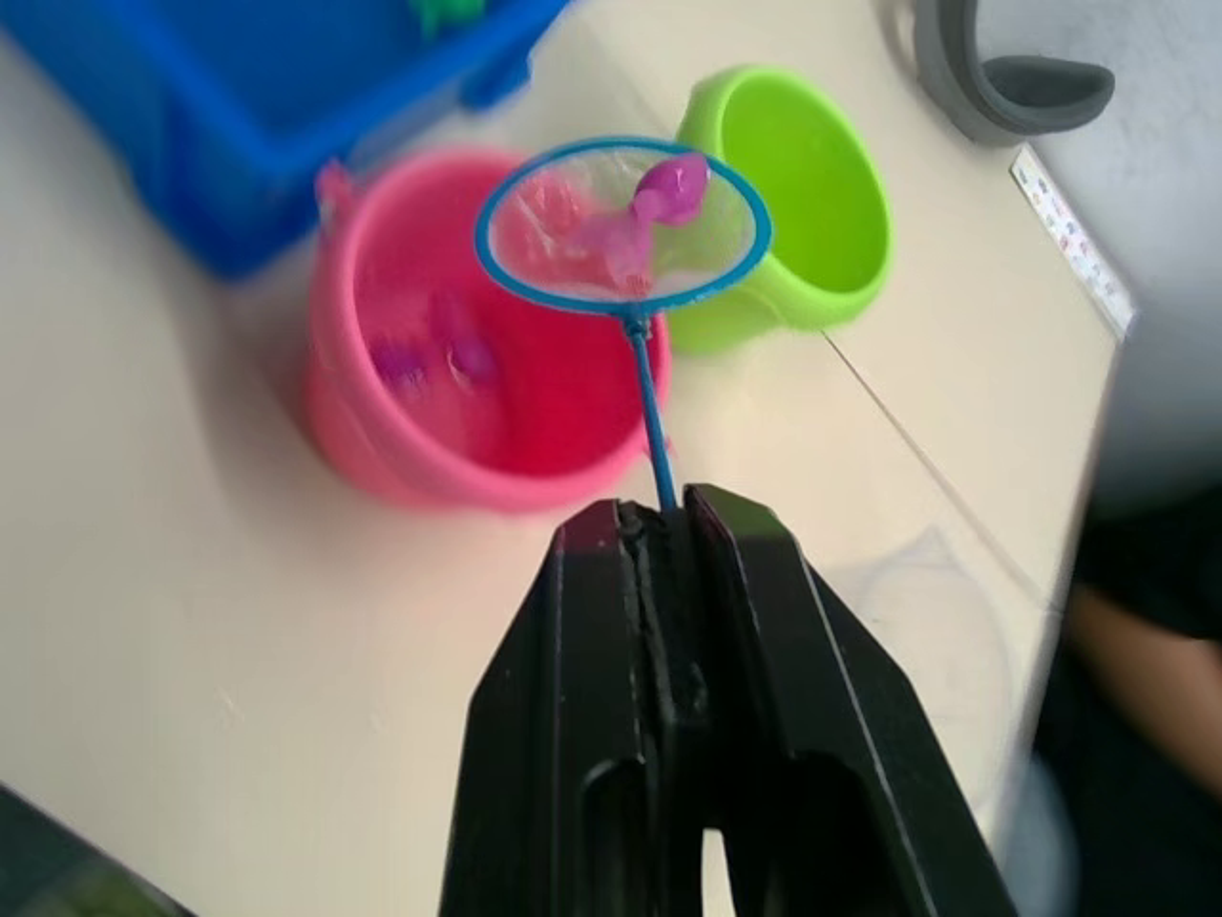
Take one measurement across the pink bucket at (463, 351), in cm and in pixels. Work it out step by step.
True size ~ 10.9 cm
Endpoints: (429, 152), (491, 506)
Apparent size = sqrt((491 - 429)**2 + (506 - 152)**2) = 359 px
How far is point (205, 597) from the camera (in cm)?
25.8
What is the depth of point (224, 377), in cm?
27.4
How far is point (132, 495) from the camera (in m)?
0.25
